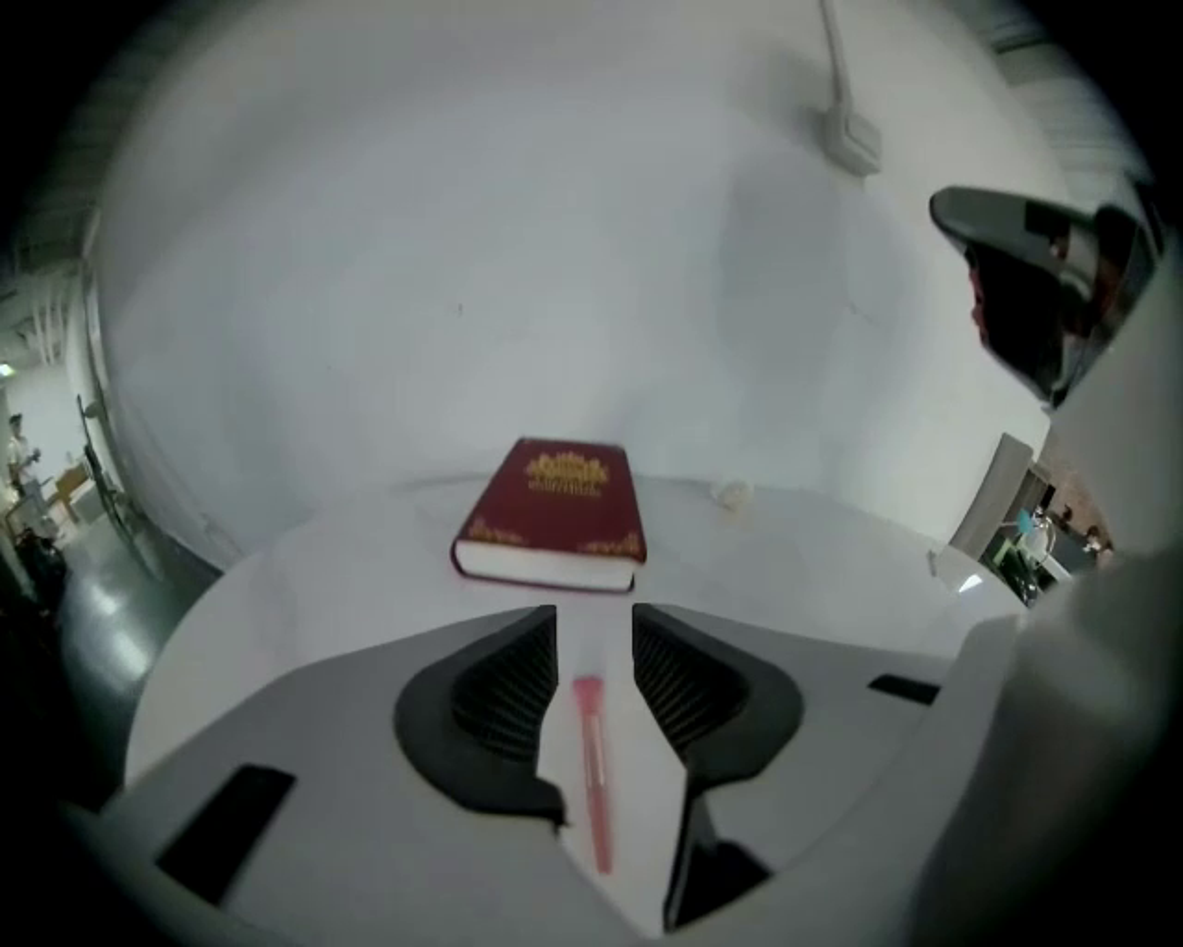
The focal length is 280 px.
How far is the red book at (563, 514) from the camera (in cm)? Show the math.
Real size ≈ 15.3 cm
Endpoints: (474, 506), (640, 521)
Apparent size = sqrt((640 - 474)^2 + (521 - 506)^2) = 167 px
Depth = focal length * real size / apparent size = 280 * 15.3 / 167 = 25.7 cm
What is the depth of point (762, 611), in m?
0.22
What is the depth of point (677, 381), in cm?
36.0
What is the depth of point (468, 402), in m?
0.37
